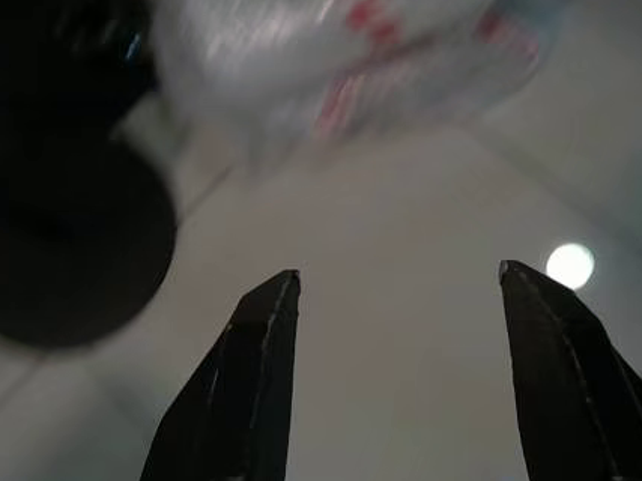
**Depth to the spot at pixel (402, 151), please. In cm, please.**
Maybe 86.6 cm.

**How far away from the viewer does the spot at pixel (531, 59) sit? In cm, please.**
The spot at pixel (531, 59) sits about 82.8 cm away.

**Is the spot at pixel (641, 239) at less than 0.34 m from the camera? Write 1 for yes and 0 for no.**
0

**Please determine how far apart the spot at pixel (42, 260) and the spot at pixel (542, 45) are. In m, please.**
My estimate is 0.769 m.

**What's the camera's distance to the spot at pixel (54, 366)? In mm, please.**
Around 893 mm.

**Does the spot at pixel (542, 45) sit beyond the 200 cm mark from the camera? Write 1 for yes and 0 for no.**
0

